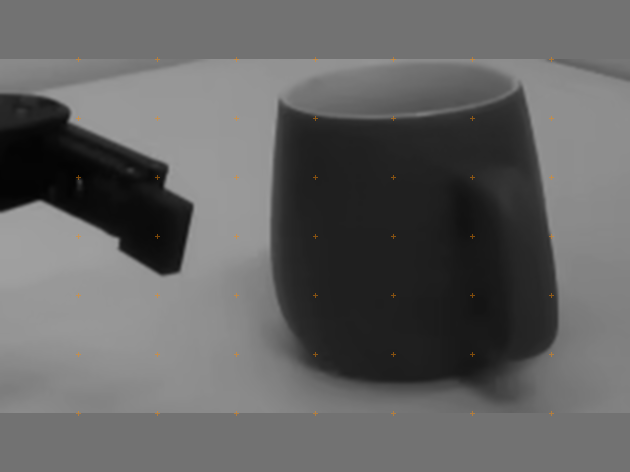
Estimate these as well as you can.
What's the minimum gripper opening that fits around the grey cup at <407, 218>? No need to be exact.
about 4 in
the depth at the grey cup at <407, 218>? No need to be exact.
about 18 in
